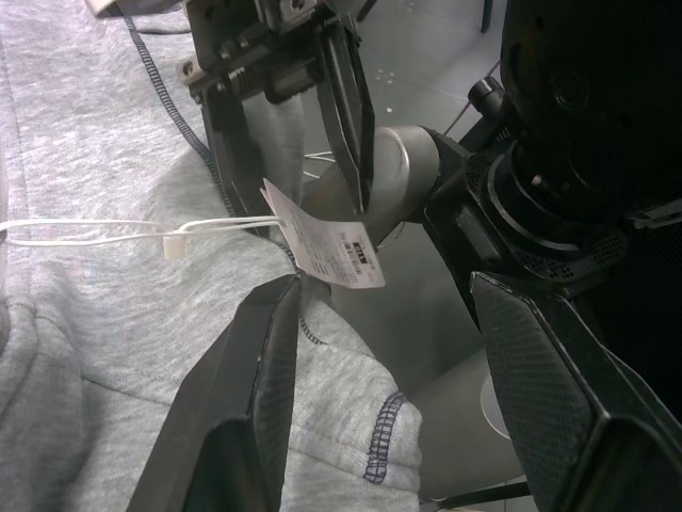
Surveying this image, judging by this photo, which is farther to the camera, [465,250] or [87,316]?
[465,250]

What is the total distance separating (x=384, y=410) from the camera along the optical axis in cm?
15.2

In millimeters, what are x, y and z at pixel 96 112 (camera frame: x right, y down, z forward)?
(-131, -78, 221)

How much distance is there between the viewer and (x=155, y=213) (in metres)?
0.198

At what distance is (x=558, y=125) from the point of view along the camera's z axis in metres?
0.208

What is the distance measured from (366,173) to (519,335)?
0.357 ft

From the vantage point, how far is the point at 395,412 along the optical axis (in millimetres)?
152

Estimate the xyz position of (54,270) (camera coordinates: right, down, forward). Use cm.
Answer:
(-12.1, 0.5, 17.6)

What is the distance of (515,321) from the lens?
0.081 m

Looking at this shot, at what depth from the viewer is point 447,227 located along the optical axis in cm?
35.9

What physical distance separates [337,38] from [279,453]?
14.6 cm

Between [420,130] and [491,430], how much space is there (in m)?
0.269

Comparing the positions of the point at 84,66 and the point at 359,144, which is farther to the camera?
the point at 84,66

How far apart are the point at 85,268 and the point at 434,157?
1.000ft

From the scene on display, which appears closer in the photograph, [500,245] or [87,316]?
[87,316]

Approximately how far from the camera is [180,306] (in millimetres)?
175

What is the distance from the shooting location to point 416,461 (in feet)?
0.482

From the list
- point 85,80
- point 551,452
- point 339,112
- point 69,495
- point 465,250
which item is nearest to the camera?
point 551,452

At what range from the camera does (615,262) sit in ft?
1.021

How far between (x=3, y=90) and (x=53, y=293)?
12.5 centimetres

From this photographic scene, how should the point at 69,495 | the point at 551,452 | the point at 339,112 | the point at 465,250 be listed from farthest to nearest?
the point at 465,250 → the point at 339,112 → the point at 69,495 → the point at 551,452

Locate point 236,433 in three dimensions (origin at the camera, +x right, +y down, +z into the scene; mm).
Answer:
(-15, 26, 61)

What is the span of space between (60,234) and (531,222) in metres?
0.278
